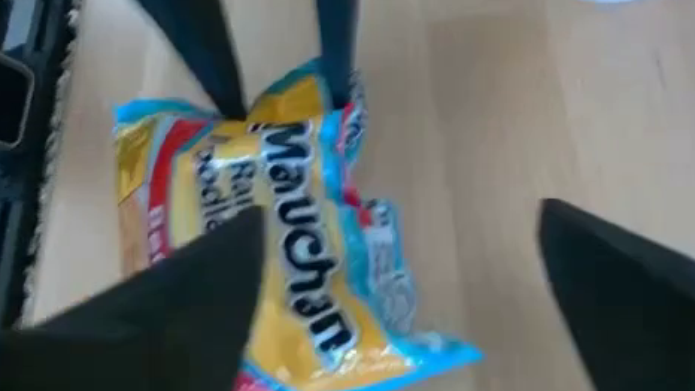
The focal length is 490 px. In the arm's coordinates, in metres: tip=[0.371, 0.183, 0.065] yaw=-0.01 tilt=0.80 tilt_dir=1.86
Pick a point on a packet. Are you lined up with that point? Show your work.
Packet: at (282, 248)
Going straight down, the gripper lands at: (445, 270)
Gap right in the picture ~ -0.040 m
Gap up in the picture ~ 0.002 m
Picture right, in the arm's axes = (cos(yaw), sin(yaw)) = (cos(-0.01), sin(-0.01)) = (1.000, -0.010)
Picture up, in the arm's axes = (-sin(yaw), cos(yaw)) = (0.010, 1.000)
Move = gap right * picture right + gap up * picture up = -0.040 * (1.000, -0.010) + 0.002 * (0.010, 1.000) = (-0.040, 0.002) m
Goal = tip + move = (0.371, 0.183) + (-0.040, 0.002) = (0.331, 0.185) m
Length of the move = sqrt((-0.040)**2 + 0.002**2) = 0.040 m
Lined up (within 0.02 m)? 0.040 >= 0.02, so no
